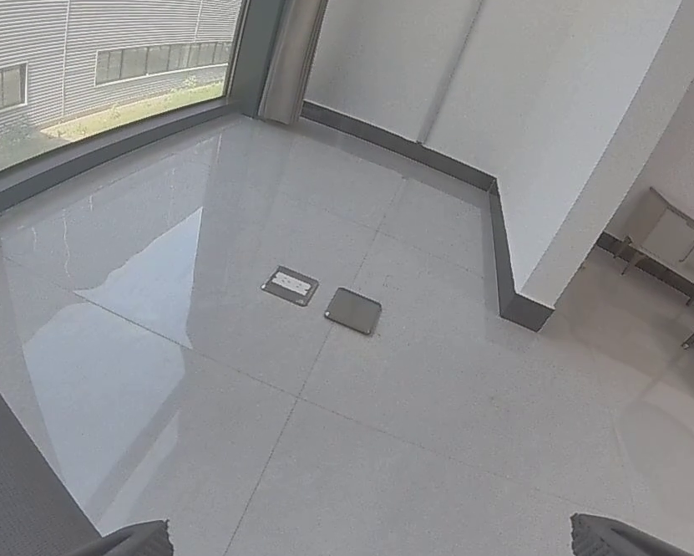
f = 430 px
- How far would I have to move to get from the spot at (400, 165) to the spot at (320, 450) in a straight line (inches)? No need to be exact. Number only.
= 67
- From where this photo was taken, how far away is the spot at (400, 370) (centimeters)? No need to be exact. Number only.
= 93
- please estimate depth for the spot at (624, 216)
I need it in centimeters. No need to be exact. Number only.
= 212
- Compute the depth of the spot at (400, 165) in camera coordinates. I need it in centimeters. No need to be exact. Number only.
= 214
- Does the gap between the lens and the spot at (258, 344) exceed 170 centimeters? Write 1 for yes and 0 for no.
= 0
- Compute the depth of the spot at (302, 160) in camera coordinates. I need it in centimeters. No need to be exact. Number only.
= 177
